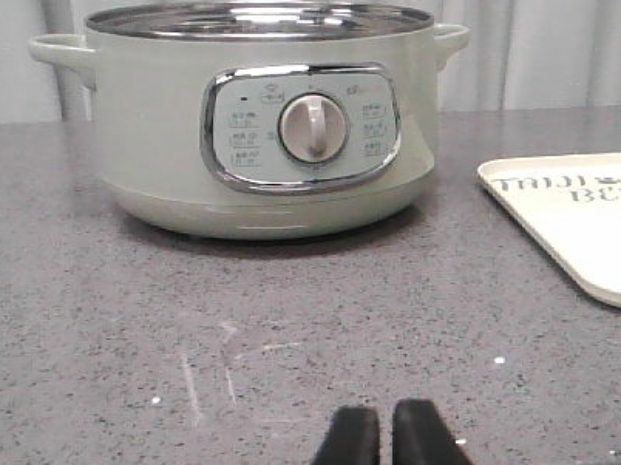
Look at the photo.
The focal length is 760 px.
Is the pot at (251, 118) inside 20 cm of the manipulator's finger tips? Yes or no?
no
